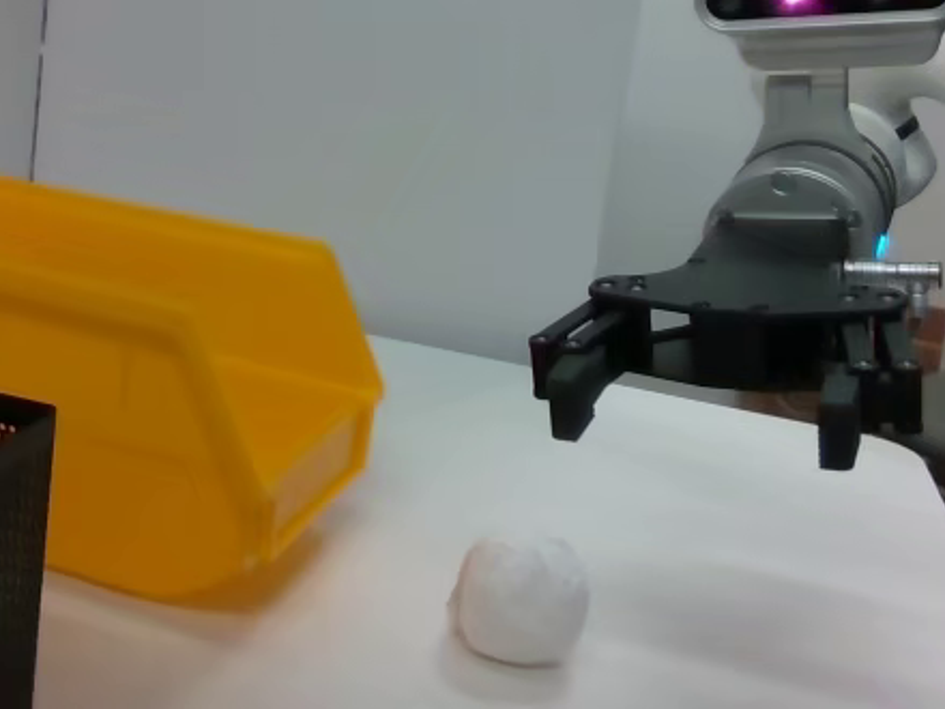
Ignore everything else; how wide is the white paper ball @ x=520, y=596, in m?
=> 0.049 m.
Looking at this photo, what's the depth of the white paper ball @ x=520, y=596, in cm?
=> 47.8 cm.
